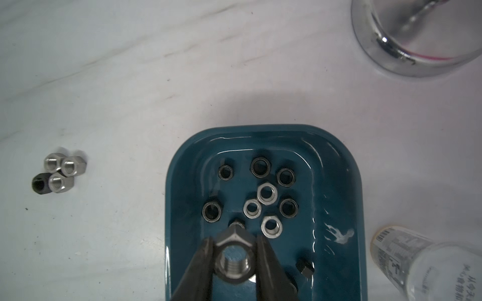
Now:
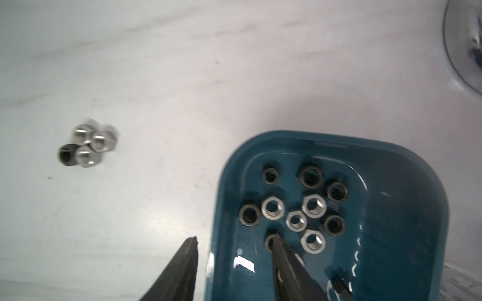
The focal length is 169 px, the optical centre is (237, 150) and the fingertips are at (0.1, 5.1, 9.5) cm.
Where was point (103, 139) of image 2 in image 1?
[73, 164]
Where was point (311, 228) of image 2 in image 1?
[269, 214]
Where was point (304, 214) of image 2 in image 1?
[259, 202]
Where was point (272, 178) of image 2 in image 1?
[228, 174]
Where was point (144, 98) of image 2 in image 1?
[107, 121]
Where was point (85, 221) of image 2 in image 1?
[63, 245]
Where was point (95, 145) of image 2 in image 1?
[65, 171]
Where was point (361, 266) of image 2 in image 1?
[318, 243]
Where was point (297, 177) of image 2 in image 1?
[250, 169]
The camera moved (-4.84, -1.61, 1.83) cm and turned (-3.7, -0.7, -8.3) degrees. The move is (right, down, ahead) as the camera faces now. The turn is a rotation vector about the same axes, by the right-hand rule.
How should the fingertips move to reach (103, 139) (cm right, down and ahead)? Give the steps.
In image 1: (73, 164)
Lens distortion: small
Corrected for the turn = (73, 164) rotated by (3.7, 0.7, 8.3) degrees = (77, 130)
Disparity in x = 77 - 103 = -26 px
Pixels from centre = 77 - 237 = -160 px
Depth = (focal length * move right - pixels from centre * move ahead) / disparity = (169 * (-4.84) - (-160) * 1.83) / (-26) = (-817.96 - (-292.8)) / (-26) = -525.16 / (-26) = 20.2 cm
Right of the camera = (x - centre x) * depth / focal length = (103 - 237) * 20.2 / 169 = -16.0 cm
Down from the camera = (y - centre y) * depth / focal length = (139 - 150) * 20.2 / 169 = -1.3 cm
Offset = (right, down, depth) - fingertips = (-16.0, -1.3, 20.2) - (0.1, 5.1, 9.5) = (-16.1, -6.4, 10.7) cm
Between the fingers? no
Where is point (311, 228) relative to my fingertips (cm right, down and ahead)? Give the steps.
In image 1: (269, 214)
Lens distortion: small
Corrected for the turn = (269, 214) rotated by (3.7, 0.7, 8.3) degrees = (262, 206)
Disparity in x = 262 - 311 = -49 px
Pixels from centre = 262 - 237 = 25 px
Depth = (focal length * move right - pixels from centre * move ahead) / disparity = (169 * (-4.84) - 25 * 1.83) / (-49) = (-817.96 - 45.75) / (-49) = -863.71 / (-49) = 17.6 cm
Right of the camera: about 7.8 cm
Down from the camera: about 7.6 cm
Offset = (right, down, depth) - fingertips = (7.8, 7.6, 17.6) - (0.1, 5.1, 9.5) = (7.7, 2.5, 8.1) cm
Between the fingers? no
